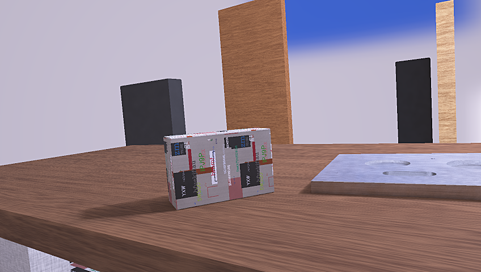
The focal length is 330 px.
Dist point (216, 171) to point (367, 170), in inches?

~5.9 inches.

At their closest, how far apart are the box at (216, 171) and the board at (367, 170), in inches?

~1.3 inches.

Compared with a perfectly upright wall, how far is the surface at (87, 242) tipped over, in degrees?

~0 deg.

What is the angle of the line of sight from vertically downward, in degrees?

~86 deg.

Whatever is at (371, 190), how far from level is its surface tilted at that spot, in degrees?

~90 deg.

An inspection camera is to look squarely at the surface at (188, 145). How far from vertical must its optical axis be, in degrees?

~90 deg.

